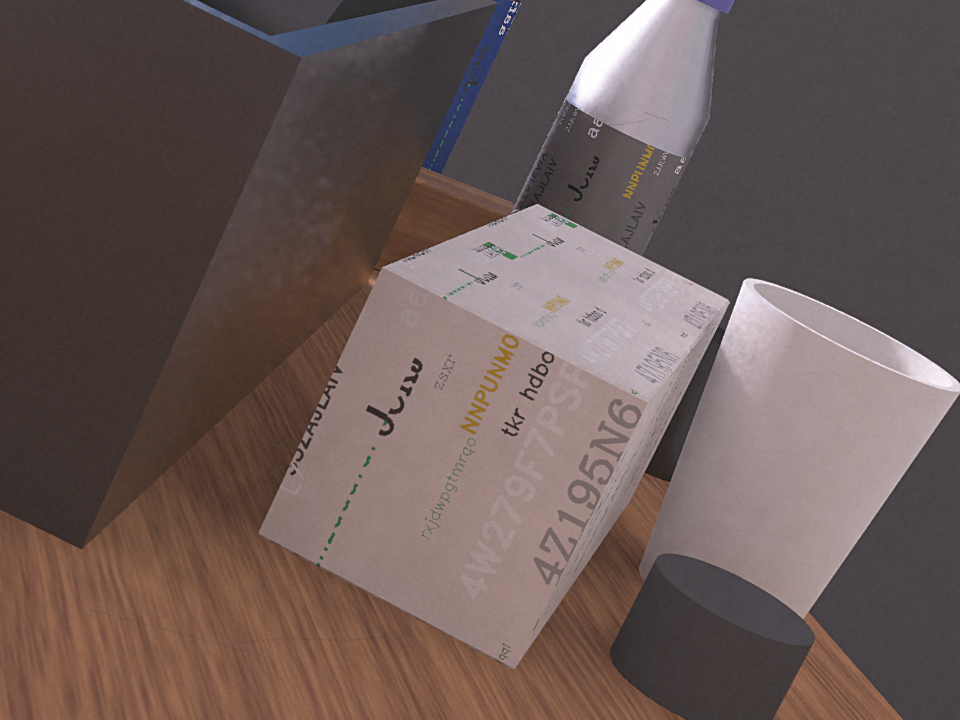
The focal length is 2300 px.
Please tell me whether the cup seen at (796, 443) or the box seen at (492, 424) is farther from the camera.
the cup

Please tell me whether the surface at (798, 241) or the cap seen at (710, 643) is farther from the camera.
the surface at (798, 241)

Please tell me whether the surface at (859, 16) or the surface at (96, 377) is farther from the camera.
the surface at (859, 16)

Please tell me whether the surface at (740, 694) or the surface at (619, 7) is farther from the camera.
the surface at (619, 7)

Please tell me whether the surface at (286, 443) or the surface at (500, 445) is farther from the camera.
the surface at (286, 443)

